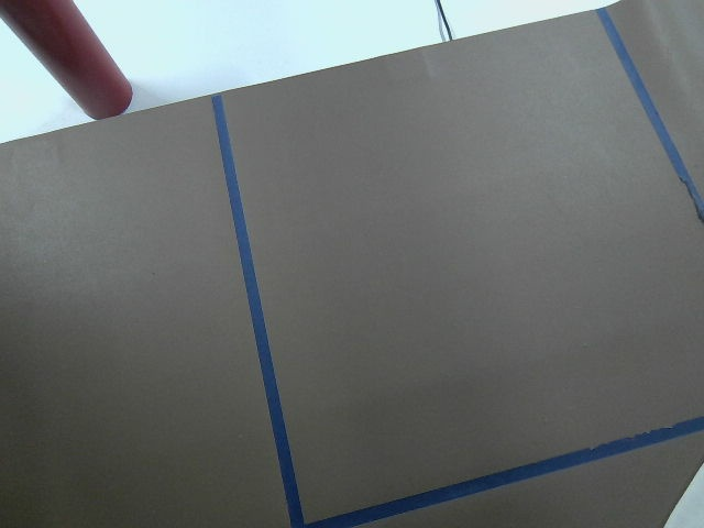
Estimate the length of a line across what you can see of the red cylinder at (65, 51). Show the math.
Physical size ≈ 6.0 cm
Edges: (47, 69), (91, 29)
Size in pixels = sqrt((91 - 47)^2 + (69 - 29)^2) = 59 px
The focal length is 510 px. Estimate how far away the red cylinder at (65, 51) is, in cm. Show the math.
Distance from the camera = focal length * physical size / size in pixels = 510 * 6.0 / 59 = 51.9 cm
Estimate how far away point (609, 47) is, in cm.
50.8
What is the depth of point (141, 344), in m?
0.431
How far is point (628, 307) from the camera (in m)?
0.429
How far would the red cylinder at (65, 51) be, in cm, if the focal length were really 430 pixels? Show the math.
Distance from the camera = focal length * physical size / size in pixels = 430 * 6.0 / 59 = 43.7 cm
